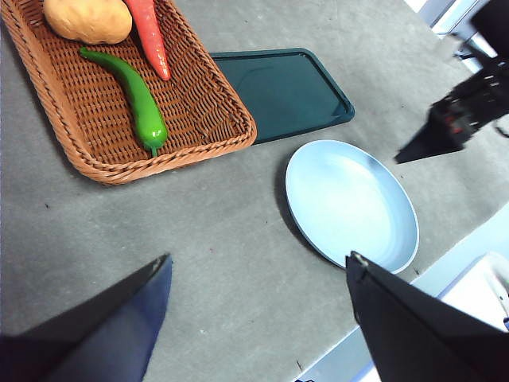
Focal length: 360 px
Would pulling the yellow-orange fruit near (87,17) to the left bring it closer to the centre of the photo?
no

If someone viewed this photo upside down, would the yellow-orange fruit near (87,17) look lower than the green pepper near (135,95) to them?
yes

After exchanging the two side halves of this picture, would the right half contain the green pepper near (135,95)?
yes

